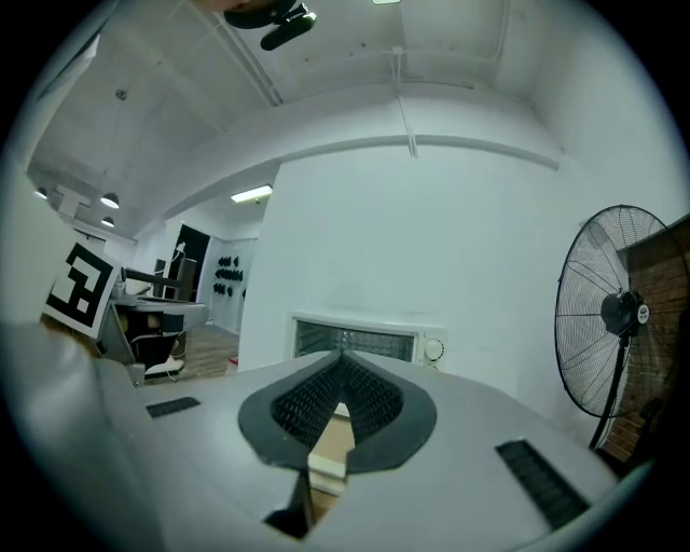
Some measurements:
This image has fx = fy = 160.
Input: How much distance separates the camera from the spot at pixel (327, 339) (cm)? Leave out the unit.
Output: 62.0
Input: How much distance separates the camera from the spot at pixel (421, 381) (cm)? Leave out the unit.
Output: 7.1
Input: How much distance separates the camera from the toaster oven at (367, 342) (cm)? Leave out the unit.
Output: 59.4
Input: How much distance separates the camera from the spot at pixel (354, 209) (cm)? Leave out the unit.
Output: 86.3
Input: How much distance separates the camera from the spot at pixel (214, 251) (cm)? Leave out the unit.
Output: 350.0
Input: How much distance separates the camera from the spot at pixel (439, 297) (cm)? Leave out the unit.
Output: 66.1
